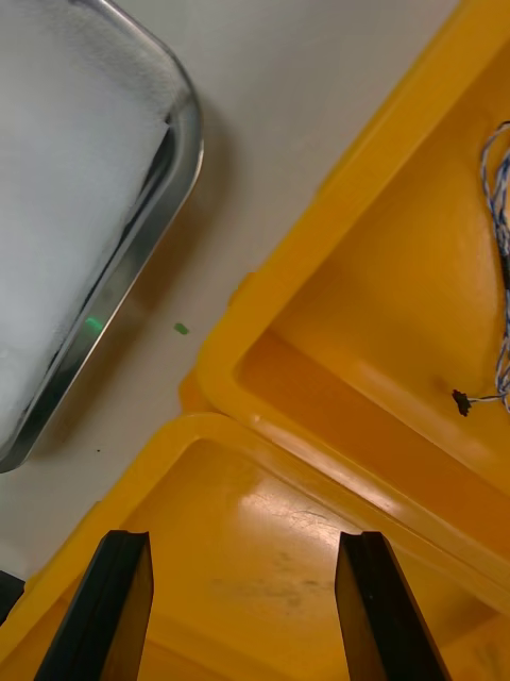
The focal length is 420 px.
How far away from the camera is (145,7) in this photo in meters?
0.18

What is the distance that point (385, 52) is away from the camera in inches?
7.02

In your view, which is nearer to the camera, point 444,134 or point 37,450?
point 444,134

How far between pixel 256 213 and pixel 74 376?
0.413 ft

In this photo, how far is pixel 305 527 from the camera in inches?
11.62

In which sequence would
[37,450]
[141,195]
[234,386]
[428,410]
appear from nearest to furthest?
[234,386] → [141,195] → [428,410] → [37,450]

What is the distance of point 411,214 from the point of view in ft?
0.66

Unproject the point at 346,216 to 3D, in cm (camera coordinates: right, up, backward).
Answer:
(3.4, 4.2, -14.2)

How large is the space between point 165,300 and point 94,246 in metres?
0.05

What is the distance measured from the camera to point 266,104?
7.45 inches

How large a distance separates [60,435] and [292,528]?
0.17 m

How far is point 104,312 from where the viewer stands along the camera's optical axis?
0.20 metres

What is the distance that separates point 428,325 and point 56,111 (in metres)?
0.21

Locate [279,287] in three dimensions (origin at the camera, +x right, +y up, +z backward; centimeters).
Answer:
(1.2, 1.9, -15.5)

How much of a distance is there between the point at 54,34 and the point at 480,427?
11.79 inches

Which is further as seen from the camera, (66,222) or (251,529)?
(251,529)

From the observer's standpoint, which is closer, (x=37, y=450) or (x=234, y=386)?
(x=234, y=386)

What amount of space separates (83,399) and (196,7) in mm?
216

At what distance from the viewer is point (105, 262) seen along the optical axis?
0.22m

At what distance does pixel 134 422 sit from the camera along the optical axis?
0.27 metres

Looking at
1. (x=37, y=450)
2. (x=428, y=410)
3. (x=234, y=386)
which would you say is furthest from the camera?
(x=37, y=450)

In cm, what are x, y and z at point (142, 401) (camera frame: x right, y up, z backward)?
(-6.5, -3.9, -26.3)

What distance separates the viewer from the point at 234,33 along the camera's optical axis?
0.584ft
